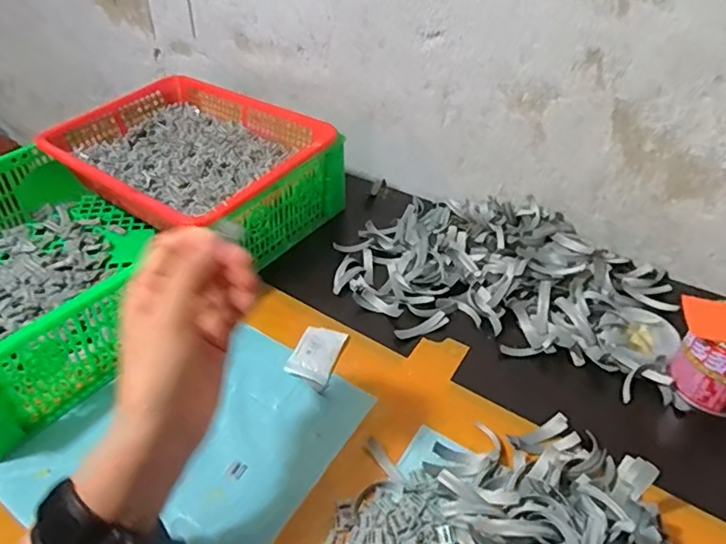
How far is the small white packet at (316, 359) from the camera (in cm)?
51.4
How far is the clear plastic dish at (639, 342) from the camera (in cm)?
50.8
